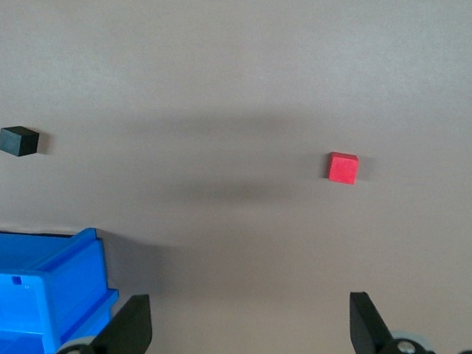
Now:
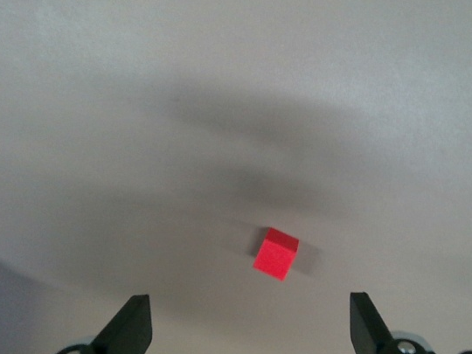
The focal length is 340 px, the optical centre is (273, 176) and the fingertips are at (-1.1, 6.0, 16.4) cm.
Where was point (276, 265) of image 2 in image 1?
[346, 173]
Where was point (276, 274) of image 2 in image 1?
[348, 180]
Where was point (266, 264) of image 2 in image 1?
[338, 175]
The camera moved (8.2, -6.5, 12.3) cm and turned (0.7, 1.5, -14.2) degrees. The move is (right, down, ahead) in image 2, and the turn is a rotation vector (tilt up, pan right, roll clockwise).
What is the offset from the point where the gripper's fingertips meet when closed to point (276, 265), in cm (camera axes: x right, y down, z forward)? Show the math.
Same point in image 1: (346, 173)
Lens distortion: small
With the camera's turn undone = (346, 173) rotated by (-0.7, -1.5, 14.2) degrees = (335, 194)
Disparity in y = 194 - 265 = -71 px
Pixels from centre = 194 - 176 = 18 px
Depth = (focal length * move down - pixels from centre * move ahead) / disparity = (340 * (-6.5) - 18 * 12.3) / (-71) = (-2210 - 221.4) / (-71) = -2431.4 / (-71) = 34.2 cm
Right of the camera = (x - centre x) * depth / focal length = (276 - 273) * 34.2 / 340 = 0.3 cm
Down from the camera = (y - centre y) * depth / focal length = (265 - 176) * 34.2 / 340 = 9.0 cm
From the fingertips = (right, down, depth) - fingertips = (0.3, 9.0, 34.2) - (-1.1, 6.0, 16.4) = (1.4, 3.0, 17.8) cm
Between the fingers? no
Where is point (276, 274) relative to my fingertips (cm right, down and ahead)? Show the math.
Same point in image 1: (348, 180)
Lens distortion: small
With the camera's turn undone = (348, 180) rotated by (-0.7, -1.5, 14.2) degrees = (335, 201)
Disparity in y = 201 - 274 = -73 px
Pixels from centre = 201 - 176 = 25 px
Depth = (focal length * move down - pixels from centre * move ahead) / disparity = (340 * (-6.5) - 25 * 12.3) / (-73) = (-2210 - 307.5) / (-73) = -2517.5 / (-73) = 34.5 cm
Right of the camera ≈ 0.4 cm
Down from the camera ≈ 10.1 cm
From the fingertips = (right, down, depth) - fingertips = (0.4, 10.1, 34.5) - (-1.1, 6.0, 16.4) = (1.5, 4.1, 18.1) cm
Between the fingers? no
